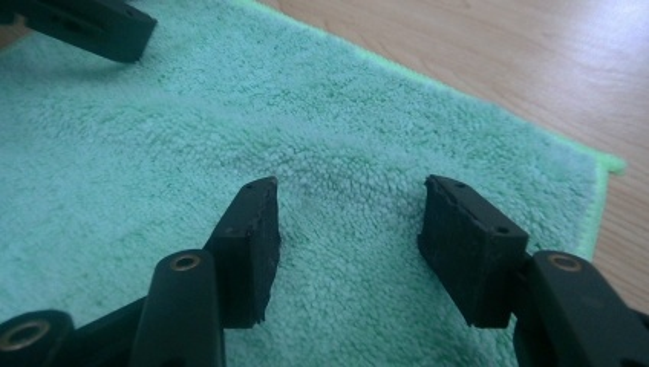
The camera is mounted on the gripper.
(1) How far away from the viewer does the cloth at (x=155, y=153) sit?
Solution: About 114 millimetres
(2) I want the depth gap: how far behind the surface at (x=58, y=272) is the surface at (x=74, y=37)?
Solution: About 39 millimetres
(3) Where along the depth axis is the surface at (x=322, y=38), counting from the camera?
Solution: About 158 millimetres
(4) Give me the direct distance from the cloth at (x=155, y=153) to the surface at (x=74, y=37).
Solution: About 65 millimetres
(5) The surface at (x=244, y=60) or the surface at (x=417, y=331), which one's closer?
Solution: The surface at (x=417, y=331)
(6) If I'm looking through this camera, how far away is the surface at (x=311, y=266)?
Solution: About 92 millimetres
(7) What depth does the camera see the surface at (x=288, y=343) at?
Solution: About 82 millimetres
